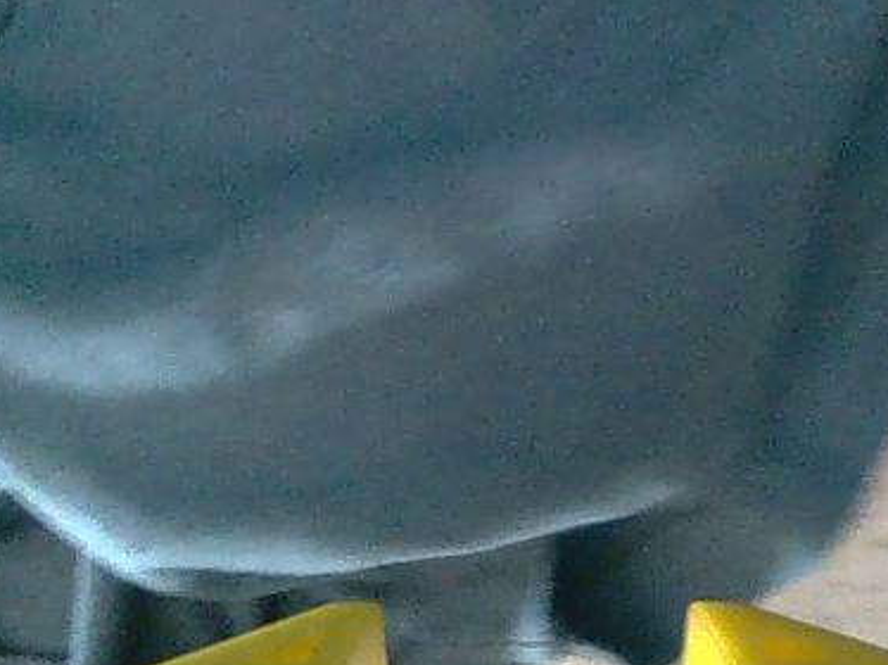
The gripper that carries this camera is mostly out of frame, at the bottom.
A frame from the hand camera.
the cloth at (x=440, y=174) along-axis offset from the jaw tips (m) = 0.072
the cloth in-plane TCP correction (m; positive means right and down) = [-0.014, -0.026]
